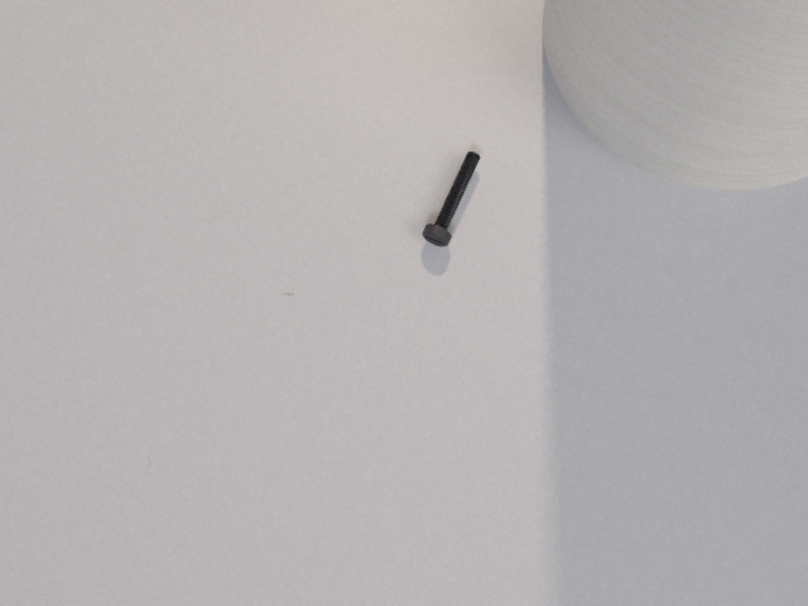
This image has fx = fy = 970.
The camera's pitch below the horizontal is 71 degrees.
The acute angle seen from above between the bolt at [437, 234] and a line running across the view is 66 degrees.
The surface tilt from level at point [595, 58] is 88 degrees.
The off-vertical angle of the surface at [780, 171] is 2 degrees.
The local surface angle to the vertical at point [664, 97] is 2 degrees.
